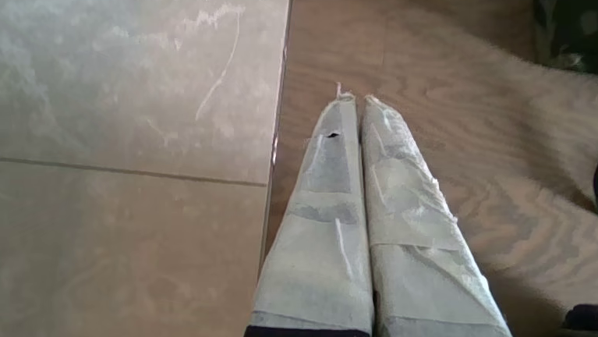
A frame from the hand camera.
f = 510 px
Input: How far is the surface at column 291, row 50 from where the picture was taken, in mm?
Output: About 662 mm
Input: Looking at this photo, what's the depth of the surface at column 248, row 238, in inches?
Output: About 25.1 in
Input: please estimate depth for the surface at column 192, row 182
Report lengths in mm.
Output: About 643 mm
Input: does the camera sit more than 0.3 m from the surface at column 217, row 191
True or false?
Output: True
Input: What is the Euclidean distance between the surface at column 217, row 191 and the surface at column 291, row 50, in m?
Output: About 0.209 m
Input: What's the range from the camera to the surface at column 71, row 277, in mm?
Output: About 630 mm
